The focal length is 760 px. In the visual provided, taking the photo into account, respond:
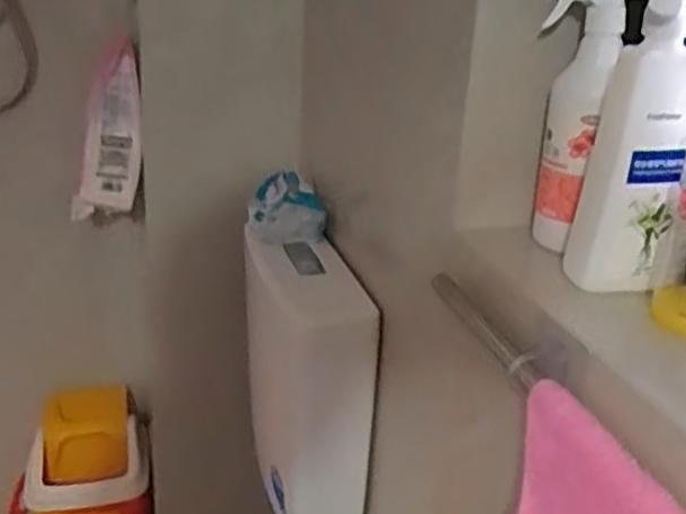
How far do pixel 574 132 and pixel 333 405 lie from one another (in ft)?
1.63

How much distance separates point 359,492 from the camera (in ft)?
3.31

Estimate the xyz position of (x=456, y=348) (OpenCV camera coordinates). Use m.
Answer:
(0.133, 0.106, 0.897)

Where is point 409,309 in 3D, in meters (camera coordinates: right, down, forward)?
(0.079, 0.062, 0.895)

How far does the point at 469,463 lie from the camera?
100.9cm

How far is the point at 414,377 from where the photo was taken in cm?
94.8

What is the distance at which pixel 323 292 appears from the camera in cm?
95.4

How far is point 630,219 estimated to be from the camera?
552 millimetres

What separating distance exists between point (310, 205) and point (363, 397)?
28.4 cm

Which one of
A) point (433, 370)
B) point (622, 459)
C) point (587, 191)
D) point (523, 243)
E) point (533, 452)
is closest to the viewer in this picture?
point (622, 459)

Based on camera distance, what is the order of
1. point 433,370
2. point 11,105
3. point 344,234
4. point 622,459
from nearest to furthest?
point 622,459 < point 433,370 < point 344,234 < point 11,105

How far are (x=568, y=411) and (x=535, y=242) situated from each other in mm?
235

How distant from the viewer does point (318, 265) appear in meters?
1.04

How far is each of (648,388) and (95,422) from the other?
3.895ft

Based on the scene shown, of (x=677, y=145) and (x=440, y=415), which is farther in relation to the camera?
(x=440, y=415)

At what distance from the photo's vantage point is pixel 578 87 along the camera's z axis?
0.61 m

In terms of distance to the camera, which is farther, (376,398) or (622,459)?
(376,398)

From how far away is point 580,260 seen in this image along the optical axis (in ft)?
1.89

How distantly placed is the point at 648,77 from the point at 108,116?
95.7 cm

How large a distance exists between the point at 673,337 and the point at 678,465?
0.09 metres

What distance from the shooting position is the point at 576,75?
615mm

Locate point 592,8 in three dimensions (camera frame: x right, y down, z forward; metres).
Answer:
(0.199, -0.198, 0.591)

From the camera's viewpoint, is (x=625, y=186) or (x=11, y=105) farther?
(x=11, y=105)
